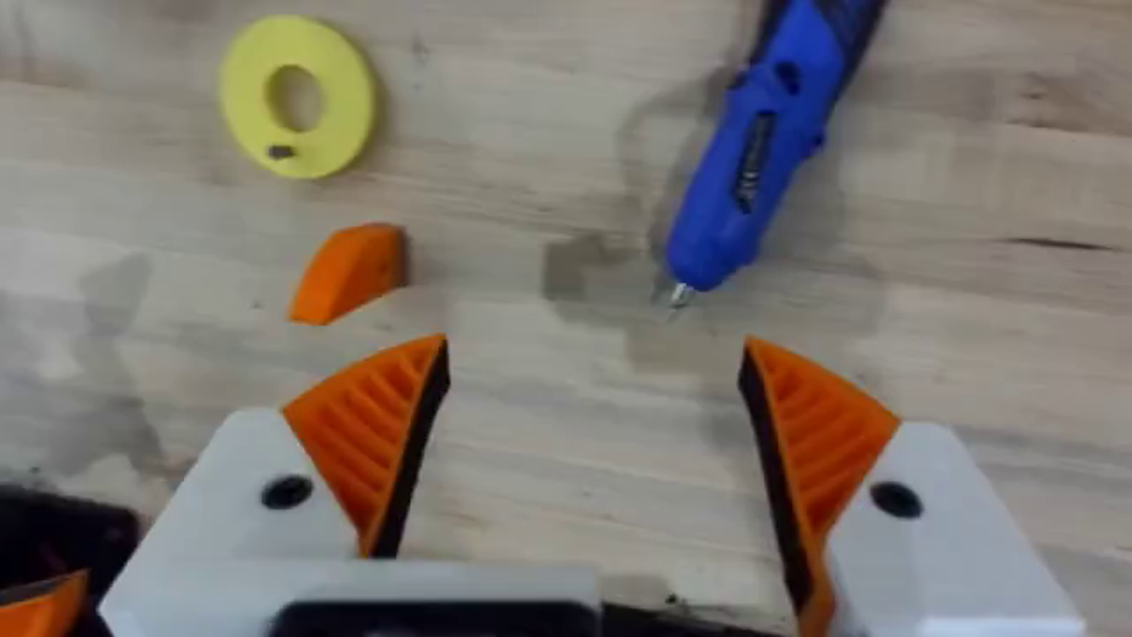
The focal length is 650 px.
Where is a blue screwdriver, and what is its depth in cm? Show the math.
Location: (784, 94)
Edge pixels: (719, 125), (799, 162)
Span in the image = sqrt((799 - 719)^2 + (162 - 125)^2) = 88 px
True span ≈ 4.4 cm
Depth = focal length * true span / span in the image = 650 * 4.4 / 88 = 32.5 cm
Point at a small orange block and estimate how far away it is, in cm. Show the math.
Location: (356, 271)
Edge pixels: (328, 239), (362, 305)
Span in the image = sqrt((362 - 328)^2 + (305 - 239)^2) = 74 px
True span ≈ 3.9 cm
Depth = focal length * true span / span in the image = 650 * 3.9 / 74 = 34.3 cm
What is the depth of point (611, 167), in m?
0.37
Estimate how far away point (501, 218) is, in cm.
38.2
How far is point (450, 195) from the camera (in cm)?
38.3
